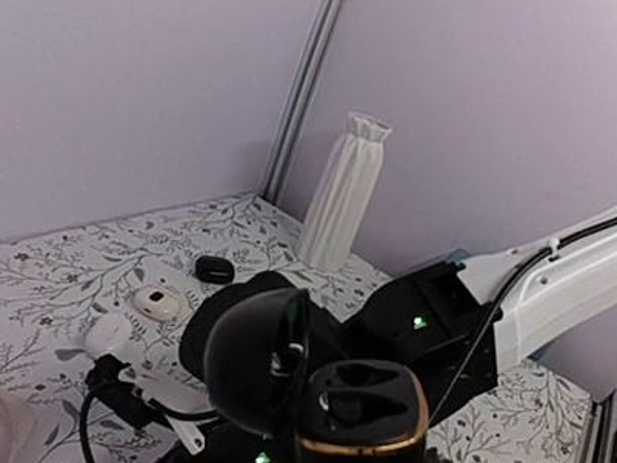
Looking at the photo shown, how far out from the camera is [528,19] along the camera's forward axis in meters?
0.71

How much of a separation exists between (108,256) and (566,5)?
0.75 m

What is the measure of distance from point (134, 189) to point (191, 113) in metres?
0.15

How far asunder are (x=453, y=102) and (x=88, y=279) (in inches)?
23.85

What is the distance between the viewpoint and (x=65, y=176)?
648 millimetres

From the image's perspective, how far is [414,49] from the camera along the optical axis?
2.724 ft

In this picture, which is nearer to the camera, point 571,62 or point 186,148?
point 571,62

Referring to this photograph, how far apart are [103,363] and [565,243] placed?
1.033 ft

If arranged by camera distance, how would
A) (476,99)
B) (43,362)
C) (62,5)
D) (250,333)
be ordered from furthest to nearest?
(476,99)
(62,5)
(43,362)
(250,333)

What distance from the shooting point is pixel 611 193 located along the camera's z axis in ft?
2.26

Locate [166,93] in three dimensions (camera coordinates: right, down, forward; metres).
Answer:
(-0.205, -0.196, 0.719)

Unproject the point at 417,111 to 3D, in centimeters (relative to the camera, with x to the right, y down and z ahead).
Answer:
(18.1, -20.1, 84.8)

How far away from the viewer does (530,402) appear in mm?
650

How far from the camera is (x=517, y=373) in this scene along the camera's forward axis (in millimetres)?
709

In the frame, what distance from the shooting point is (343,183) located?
757mm

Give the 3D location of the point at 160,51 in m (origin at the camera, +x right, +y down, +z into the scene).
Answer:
(-0.206, -0.244, 0.674)

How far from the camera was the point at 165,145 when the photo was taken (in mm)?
772

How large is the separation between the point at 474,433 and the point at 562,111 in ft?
1.59

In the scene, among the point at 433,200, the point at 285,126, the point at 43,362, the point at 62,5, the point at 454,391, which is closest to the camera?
the point at 454,391

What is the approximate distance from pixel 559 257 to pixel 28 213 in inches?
24.21

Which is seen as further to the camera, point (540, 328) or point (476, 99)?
point (476, 99)

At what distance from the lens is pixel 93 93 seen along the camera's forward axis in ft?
2.03
